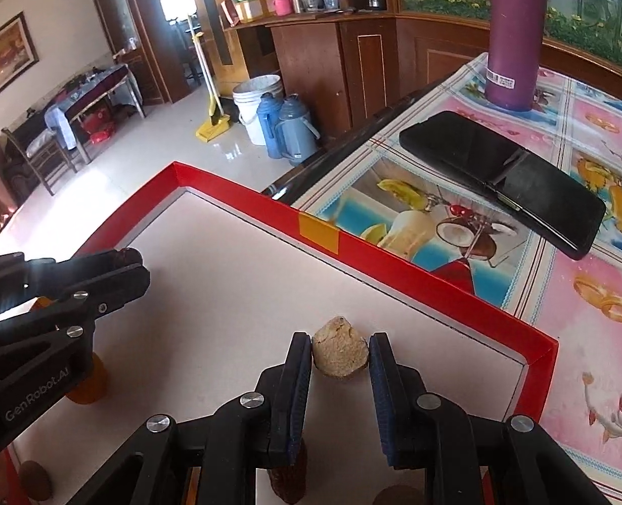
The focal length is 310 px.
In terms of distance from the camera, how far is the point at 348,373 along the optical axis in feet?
0.383

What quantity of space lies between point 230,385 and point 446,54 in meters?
1.308

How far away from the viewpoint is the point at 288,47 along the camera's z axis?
1.271 m

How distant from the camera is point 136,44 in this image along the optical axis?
2.583 meters

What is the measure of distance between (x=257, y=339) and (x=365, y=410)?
0.061 meters

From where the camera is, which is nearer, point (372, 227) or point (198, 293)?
point (198, 293)

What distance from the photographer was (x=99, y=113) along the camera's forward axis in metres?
2.824

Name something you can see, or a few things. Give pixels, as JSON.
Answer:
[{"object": "flowered tablecloth", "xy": [617, 329]}]

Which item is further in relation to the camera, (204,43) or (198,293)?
(204,43)

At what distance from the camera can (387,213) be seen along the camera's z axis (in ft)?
0.650

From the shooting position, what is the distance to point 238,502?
45 millimetres

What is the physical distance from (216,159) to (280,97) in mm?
575

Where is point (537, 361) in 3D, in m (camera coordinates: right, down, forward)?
(0.097, 0.047, 0.103)

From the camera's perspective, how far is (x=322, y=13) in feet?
3.522

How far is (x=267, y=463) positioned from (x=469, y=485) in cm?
4.8

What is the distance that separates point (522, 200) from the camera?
0.171 metres

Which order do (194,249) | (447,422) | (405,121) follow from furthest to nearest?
(405,121)
(194,249)
(447,422)

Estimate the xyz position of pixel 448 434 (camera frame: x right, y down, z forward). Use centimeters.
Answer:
(3.3, 4.4, 6.1)
